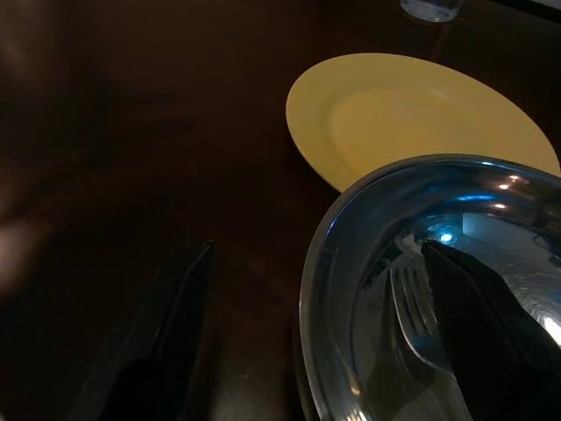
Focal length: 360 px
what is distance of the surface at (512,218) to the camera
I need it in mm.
157 mm
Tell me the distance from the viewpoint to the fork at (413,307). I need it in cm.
14.7 cm
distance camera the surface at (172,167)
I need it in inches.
8.6 in
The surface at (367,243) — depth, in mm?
141 mm
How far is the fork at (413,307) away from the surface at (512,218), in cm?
6.0 cm
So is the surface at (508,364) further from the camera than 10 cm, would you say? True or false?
false
